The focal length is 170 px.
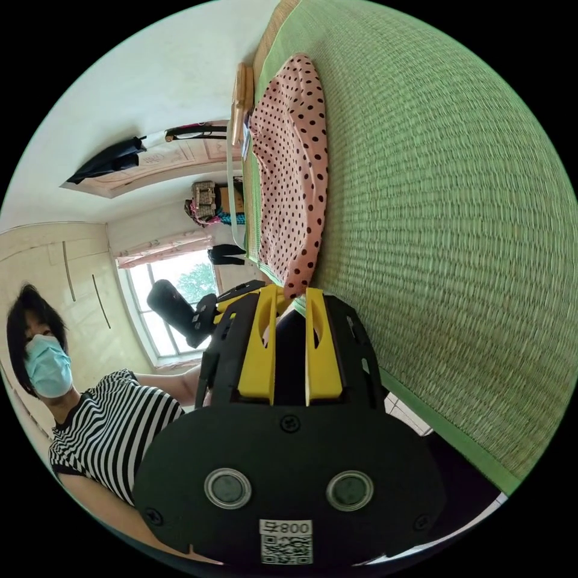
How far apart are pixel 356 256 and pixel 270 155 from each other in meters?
0.266

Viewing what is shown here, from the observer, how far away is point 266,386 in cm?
6.2

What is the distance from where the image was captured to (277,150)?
0.225 meters

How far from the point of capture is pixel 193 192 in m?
1.685

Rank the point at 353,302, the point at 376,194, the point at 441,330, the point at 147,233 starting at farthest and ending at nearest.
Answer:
the point at 147,233 > the point at 353,302 > the point at 376,194 > the point at 441,330

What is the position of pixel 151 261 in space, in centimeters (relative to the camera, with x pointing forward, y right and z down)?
(226.5, -239.0, -57.1)

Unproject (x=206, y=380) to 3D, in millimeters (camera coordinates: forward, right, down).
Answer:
(65, -38, 38)

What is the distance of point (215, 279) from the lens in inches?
109.26

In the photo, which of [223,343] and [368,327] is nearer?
[223,343]

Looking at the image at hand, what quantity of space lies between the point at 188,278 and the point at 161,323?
1.232 metres

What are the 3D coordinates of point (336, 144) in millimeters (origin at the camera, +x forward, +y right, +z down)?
(122, 42, -144)

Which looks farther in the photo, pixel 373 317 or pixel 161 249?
pixel 161 249

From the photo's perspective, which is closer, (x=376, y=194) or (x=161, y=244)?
(x=376, y=194)

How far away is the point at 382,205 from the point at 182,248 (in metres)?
2.990

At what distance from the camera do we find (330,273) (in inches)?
6.60

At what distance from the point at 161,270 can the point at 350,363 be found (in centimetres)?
346.2

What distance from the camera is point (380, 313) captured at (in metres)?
0.111

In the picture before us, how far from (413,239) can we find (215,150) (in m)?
1.924

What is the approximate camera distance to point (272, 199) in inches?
10.86

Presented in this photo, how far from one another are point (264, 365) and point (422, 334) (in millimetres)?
89

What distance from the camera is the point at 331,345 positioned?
80 mm

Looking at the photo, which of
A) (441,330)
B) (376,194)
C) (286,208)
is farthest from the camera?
(286,208)

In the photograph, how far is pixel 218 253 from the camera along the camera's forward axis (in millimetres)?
2499
